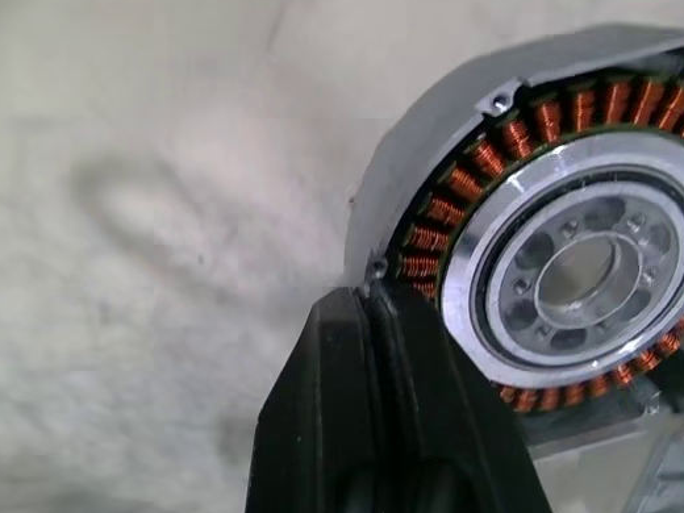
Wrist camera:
**Question:** Measure the spot at (200, 92) to the motor housing located at (559, 254), straight line. Reply in plain English.
**Answer:** 3.7 in or so.

**Question:** From the spot at (65, 141), how far is the spot at (464, 147)? Reply in plain English.
**Answer:** Somewhere around 3.8 in.

**Question:** Estimate depth: the motor housing located at (559, 254). Reply in plain English.
**Answer:** Approximately 4.0 in.

**Question:** distance camera the spot at (464, 147)
Reply in plain English.
**Answer:** 3.5 in or so.

**Question:** Would you say the spot at (65, 141) lies more than 4 in from where the camera is? Answer yes or no.
**Answer:** yes

**Question:** The spot at (574, 122) or the spot at (307, 261), farther from camera? Reply in plain English.
**Answer:** The spot at (307, 261) sits farther back.

**Question:** Please report the distance between the lens and the spot at (200, 92). Reply in plain English.
**Answer:** I'd say 5.3 in.

**Question:** What's the depth of the spot at (278, 36) in this frame? Reply in plain English.
**Answer:** I'd say 5.4 in.

